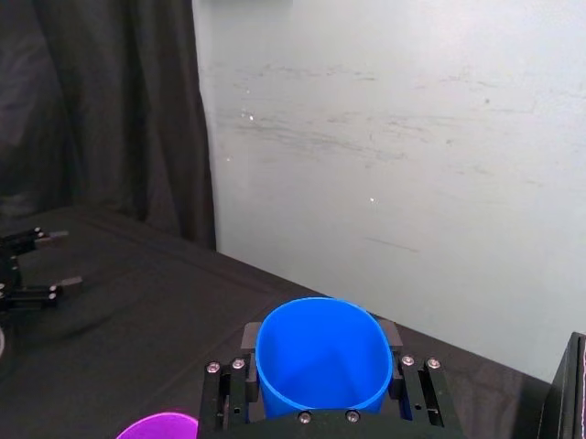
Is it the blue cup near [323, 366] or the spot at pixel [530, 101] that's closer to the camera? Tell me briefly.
Should be the blue cup near [323, 366].
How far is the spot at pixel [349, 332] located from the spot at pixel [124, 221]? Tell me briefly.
Approximately 0.675 metres.
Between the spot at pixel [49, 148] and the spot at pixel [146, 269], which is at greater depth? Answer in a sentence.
The spot at pixel [49, 148] is further away.
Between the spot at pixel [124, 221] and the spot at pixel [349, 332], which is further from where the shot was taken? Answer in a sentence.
The spot at pixel [124, 221] is the farther one.
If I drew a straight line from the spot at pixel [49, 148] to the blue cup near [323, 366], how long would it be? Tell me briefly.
Looks like 0.803 metres.
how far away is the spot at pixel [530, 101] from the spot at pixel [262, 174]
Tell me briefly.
Approximately 0.560 metres.
